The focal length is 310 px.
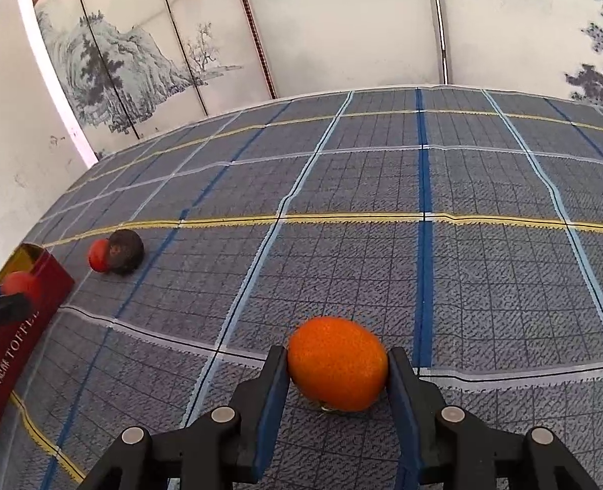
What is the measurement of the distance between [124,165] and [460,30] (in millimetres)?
813

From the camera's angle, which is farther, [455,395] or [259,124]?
[259,124]

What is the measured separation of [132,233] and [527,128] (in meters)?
0.41

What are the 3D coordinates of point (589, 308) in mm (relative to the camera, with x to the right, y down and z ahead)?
(148, 29, 106)

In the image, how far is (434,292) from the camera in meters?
0.14

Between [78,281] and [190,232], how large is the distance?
0.15m

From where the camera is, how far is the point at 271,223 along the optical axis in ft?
0.75

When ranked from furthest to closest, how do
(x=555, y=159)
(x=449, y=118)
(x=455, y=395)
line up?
(x=449, y=118), (x=555, y=159), (x=455, y=395)

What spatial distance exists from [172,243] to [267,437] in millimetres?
212

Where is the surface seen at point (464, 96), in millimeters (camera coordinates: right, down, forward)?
(223, -220, 361)

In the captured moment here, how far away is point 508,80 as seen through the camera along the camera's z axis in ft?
1.82

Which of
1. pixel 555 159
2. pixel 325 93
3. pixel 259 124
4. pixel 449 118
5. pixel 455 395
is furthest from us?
pixel 325 93

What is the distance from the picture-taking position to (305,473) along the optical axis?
0.10 metres

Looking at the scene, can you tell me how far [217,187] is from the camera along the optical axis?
30.7 centimetres

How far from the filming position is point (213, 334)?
166mm

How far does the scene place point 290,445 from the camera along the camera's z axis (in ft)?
0.36

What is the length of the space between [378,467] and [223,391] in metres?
0.08

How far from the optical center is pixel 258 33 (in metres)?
0.73

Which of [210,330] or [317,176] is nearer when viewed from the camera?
[210,330]

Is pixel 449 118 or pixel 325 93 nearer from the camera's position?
pixel 449 118

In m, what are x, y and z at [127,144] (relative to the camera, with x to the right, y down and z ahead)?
(-0.978, -0.575, 1.472)

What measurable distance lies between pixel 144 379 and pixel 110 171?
57.5 cm

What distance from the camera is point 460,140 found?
0.26m
